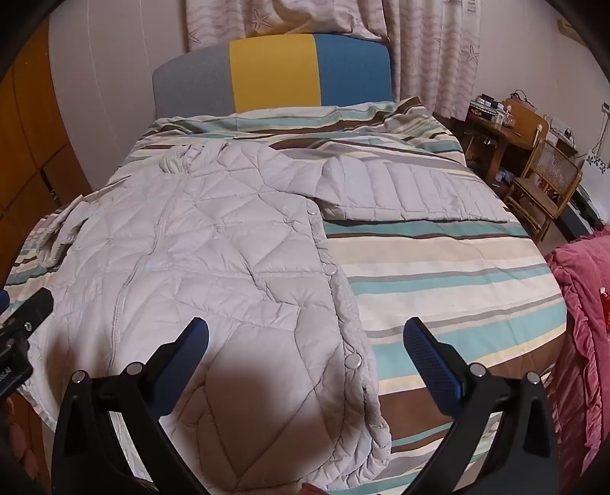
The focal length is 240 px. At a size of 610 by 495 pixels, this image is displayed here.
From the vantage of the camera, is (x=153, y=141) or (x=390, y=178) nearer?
(x=390, y=178)

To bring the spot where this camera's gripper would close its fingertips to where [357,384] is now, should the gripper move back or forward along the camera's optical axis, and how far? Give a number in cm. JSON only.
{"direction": "forward", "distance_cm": 4.9}

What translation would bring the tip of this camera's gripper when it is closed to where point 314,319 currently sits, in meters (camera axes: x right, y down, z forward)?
(0.008, 0.030, 0.106)

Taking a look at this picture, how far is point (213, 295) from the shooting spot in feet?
0.824

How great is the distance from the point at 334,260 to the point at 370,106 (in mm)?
971

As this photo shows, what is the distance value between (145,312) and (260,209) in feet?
0.751

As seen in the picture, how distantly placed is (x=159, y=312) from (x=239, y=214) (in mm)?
192

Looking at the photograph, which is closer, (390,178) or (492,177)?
(390,178)

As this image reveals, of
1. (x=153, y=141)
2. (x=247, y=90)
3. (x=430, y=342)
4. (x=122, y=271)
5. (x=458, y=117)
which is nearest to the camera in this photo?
(x=430, y=342)

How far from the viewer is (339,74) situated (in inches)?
33.03

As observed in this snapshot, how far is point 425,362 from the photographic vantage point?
0.081 metres

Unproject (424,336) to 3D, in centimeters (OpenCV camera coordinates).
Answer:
(5.1, 3.5, 8.7)

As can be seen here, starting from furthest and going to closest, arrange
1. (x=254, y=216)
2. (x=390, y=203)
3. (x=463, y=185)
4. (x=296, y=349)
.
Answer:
(x=463, y=185) → (x=390, y=203) → (x=254, y=216) → (x=296, y=349)

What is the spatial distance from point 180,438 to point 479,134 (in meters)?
1.931

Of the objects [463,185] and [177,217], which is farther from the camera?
[463,185]

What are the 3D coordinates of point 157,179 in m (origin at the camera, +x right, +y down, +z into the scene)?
(-0.331, -0.168, 0.433)

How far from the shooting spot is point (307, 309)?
0.804 feet

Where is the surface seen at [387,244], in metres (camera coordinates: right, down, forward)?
(0.124, -0.015, 0.336)

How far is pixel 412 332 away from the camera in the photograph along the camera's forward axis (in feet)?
0.322

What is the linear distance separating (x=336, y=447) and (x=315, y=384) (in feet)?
0.206

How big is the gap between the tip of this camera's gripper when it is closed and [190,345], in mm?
66

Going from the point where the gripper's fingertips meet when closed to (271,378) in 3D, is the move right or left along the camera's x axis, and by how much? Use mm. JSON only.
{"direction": "left", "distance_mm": 31}

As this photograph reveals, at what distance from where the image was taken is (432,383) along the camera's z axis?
2.87 inches

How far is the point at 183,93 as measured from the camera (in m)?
0.759

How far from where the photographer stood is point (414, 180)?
0.433 metres

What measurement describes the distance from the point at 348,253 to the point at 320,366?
17.5 centimetres

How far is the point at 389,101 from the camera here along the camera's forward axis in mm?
931
